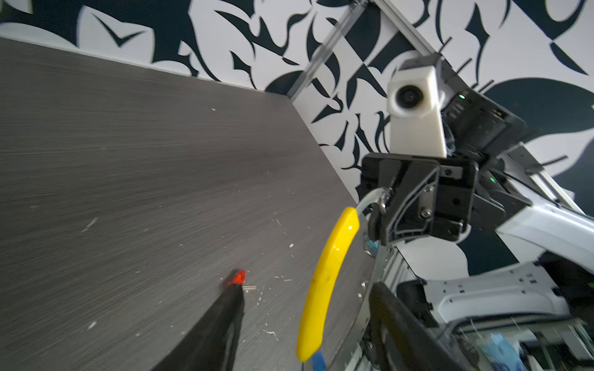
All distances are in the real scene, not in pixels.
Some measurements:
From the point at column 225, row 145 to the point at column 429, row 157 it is 45 cm.
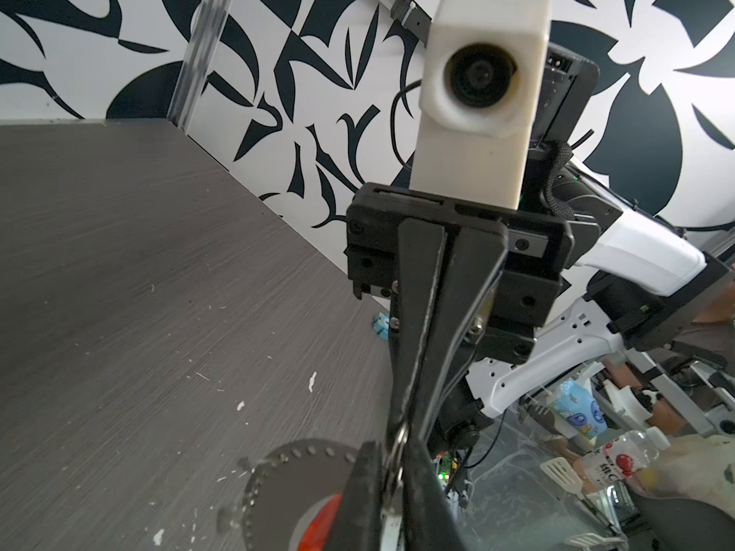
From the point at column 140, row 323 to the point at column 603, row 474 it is 89 cm.
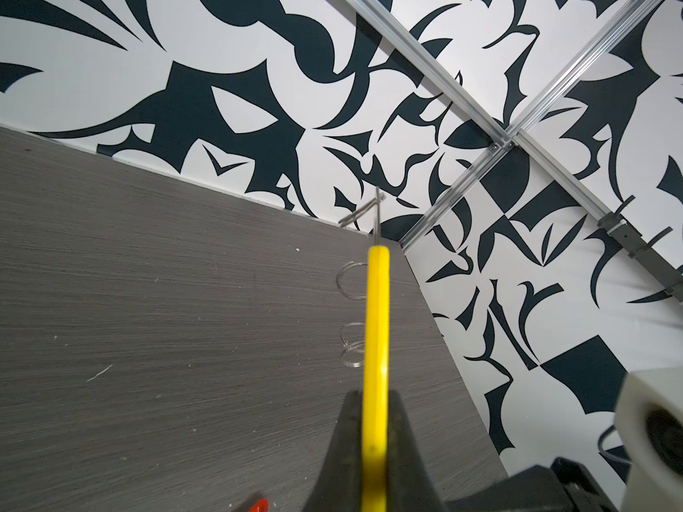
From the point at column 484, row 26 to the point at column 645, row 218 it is 47 cm.
